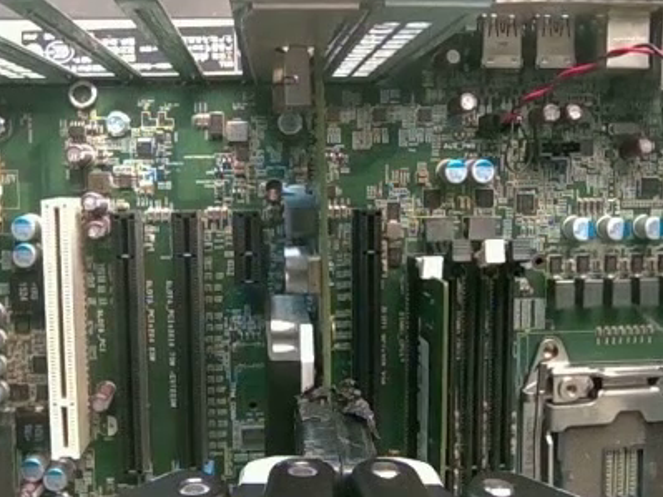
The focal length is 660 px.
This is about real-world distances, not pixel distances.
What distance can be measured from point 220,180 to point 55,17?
10.2cm

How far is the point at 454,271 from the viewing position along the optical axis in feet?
0.724

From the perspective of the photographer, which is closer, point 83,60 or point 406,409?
point 83,60

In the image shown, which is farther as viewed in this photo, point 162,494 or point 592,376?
point 592,376

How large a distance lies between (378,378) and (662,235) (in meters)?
0.114

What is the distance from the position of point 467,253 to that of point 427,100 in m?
0.055

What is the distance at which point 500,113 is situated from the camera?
224mm

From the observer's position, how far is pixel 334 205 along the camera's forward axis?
0.228 meters

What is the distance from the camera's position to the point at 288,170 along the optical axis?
22.4 cm

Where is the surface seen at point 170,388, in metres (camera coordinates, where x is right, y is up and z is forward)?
(-0.056, -0.049, 0.228)

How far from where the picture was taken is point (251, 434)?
23.3cm

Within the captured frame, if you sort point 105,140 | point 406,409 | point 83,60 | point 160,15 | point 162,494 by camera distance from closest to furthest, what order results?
point 162,494 < point 160,15 < point 83,60 < point 105,140 < point 406,409

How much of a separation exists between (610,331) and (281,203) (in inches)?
5.05

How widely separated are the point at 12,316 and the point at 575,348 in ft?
0.653

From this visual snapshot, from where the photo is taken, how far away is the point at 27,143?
21.4cm

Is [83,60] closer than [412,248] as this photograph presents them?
Yes

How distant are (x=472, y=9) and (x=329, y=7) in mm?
27

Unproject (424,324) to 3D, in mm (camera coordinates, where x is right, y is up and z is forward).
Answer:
(31, -25, 223)

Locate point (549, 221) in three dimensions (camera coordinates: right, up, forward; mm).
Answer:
(77, 10, 236)

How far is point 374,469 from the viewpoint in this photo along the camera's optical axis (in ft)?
0.381

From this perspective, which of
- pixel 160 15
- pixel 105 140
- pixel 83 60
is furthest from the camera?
pixel 105 140

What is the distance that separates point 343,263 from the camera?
229 millimetres

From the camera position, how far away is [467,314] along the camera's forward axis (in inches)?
9.14
